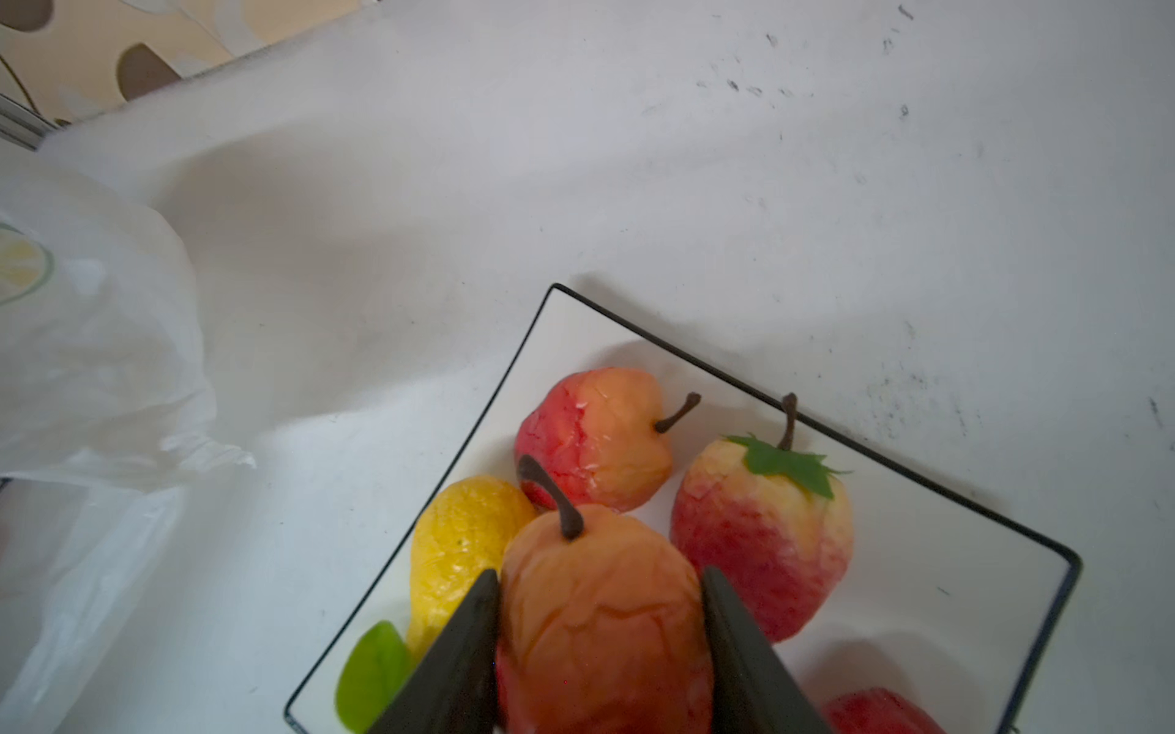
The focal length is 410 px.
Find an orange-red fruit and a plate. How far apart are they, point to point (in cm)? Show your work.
Orange-red fruit: at (601, 643), depth ≈ 7.2 cm
Plate: at (936, 620), depth ≈ 13.8 cm
Gap across the image ≈ 11.7 cm
Depth gap = 13.8 − 7.2 = 6.6 cm
Total distance = √(gap across the image² + depth gap²) = √(11.7² + 6.6²) = 13.4 cm
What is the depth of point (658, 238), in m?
0.230
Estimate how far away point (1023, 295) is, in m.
0.175
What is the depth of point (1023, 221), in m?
0.184
